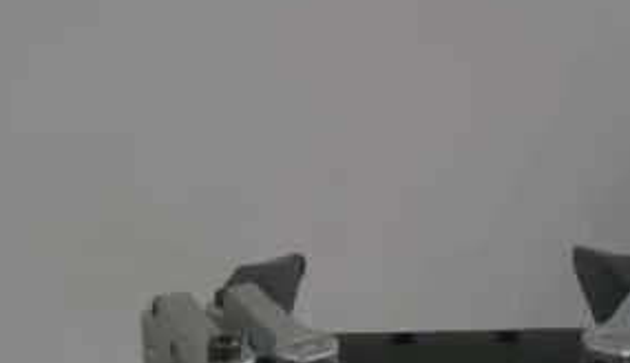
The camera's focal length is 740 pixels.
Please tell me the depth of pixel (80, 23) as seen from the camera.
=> 49.0 centimeters
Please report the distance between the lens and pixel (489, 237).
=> 49.7 centimeters
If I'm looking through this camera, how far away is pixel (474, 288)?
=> 50.0 centimeters
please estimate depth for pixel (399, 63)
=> 48.6 centimeters
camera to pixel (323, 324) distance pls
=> 50.6 centimeters
